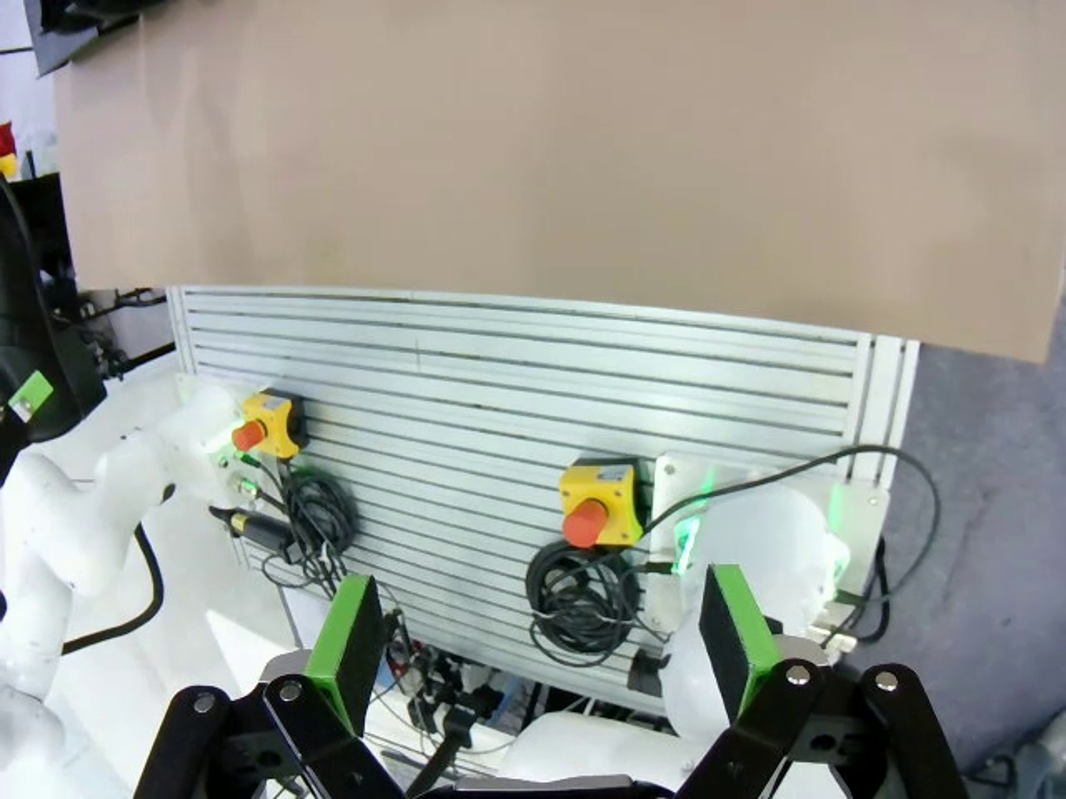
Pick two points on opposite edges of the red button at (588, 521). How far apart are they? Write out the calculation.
True size ≈ 4.9 cm
Opposite edges: (569, 542), (604, 506)
Size in the image = √((604 − 569)² + (542 − 506)²) = 50 px
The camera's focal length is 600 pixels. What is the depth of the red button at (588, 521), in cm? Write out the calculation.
Distance from the camera = focal length × true size / size in the image = 600 × 4.9 / 50 = 58.8 cm
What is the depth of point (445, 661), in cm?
90.7
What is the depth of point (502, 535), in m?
0.76
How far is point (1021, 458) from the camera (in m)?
1.06
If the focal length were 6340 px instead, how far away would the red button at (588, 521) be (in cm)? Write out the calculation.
Distance from the camera = focal length × true size / size in the image = 6340 × 4.9 / 50 = 621.3 cm
